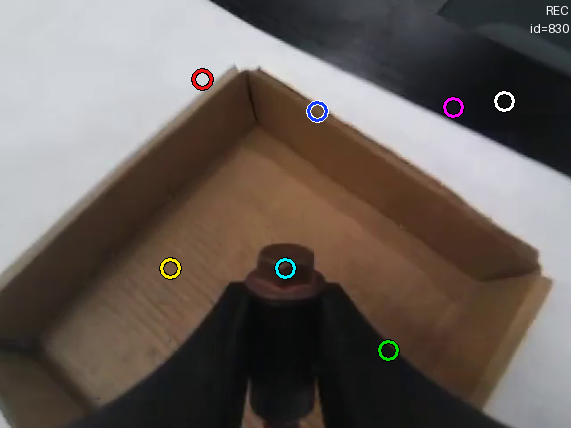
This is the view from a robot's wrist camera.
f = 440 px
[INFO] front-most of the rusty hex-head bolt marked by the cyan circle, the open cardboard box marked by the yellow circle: The rusty hex-head bolt.
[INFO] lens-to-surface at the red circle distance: 9.7 inches.
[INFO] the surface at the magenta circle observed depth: 9.5 inches.
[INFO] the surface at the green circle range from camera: 3.3 inches.
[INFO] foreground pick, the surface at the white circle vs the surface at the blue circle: The surface at the blue circle.
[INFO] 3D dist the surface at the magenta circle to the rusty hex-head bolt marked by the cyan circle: 7.1 inches.
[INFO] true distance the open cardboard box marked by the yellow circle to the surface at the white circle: 7.8 inches.
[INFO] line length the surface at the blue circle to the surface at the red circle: 3.5 inches.
